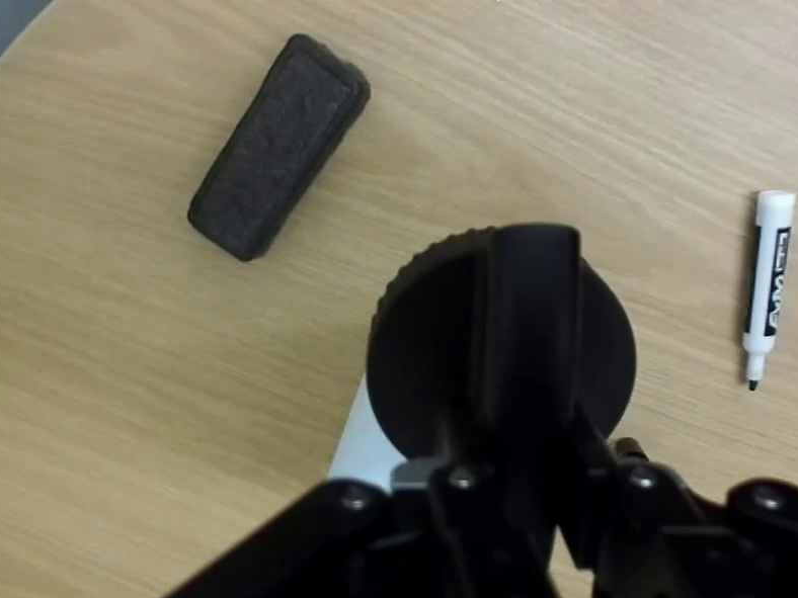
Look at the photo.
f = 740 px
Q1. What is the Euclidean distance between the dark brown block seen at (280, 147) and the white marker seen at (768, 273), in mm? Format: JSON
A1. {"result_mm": 285}

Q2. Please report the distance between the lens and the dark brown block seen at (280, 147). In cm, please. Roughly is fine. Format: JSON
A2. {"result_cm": 42}

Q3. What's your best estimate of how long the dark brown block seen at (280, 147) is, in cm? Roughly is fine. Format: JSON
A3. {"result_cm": 12}

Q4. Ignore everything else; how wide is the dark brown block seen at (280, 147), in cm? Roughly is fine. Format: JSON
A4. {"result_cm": 5}

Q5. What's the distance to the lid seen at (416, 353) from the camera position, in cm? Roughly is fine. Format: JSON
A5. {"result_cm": 18}

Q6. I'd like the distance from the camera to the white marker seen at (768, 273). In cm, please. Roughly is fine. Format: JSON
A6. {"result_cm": 42}

